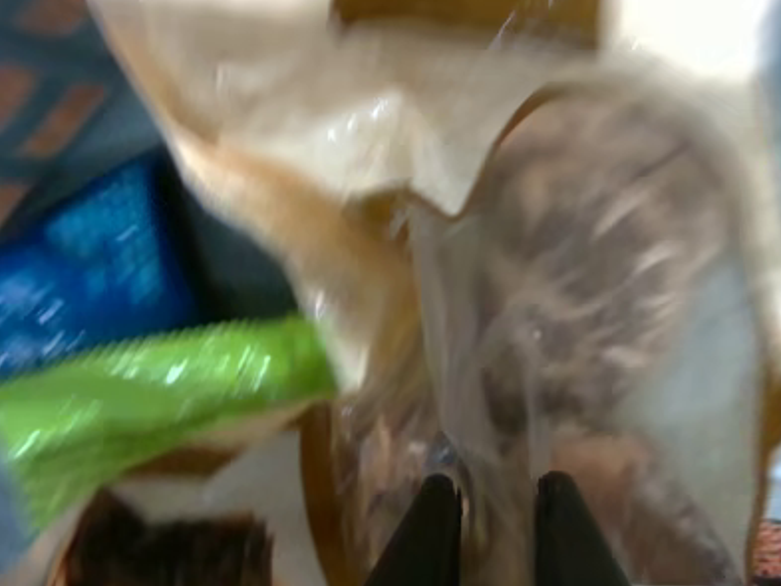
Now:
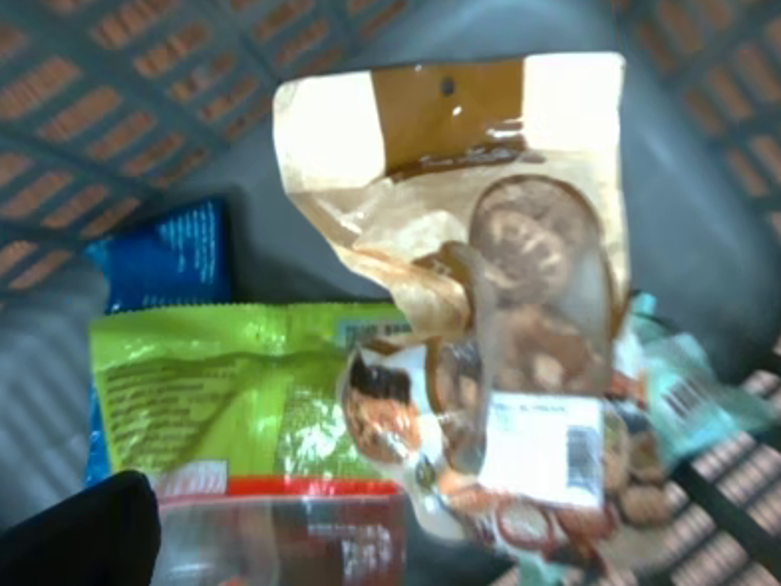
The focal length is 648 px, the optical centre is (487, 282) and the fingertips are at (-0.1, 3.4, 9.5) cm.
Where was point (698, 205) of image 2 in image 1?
out of view
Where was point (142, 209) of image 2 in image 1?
[35, 195]
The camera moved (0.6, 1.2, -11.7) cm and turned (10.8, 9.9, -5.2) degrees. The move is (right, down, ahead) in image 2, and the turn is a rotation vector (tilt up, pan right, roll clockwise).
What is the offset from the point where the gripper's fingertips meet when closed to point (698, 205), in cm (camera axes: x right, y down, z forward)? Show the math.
In image 1: out of view, so can't triangulate
Depth ≈ 31.9 cm
Right of the camera = (x - centre x) · depth / focal length = (698 - 487) · 31.9 / 648 = 10.4 cm
Down from the camera = (y - centre y) · depth / focal length = (205 - 282) · 31.9 / 648 = -3.8 cm
Offset = (right, down, depth) - fingertips = (10.4, -3.8, 31.9) - (-0.1, 3.4, 9.5) = (10.5, -7.2, 22.4) cm
Would the fingertips close on that exact spot? no
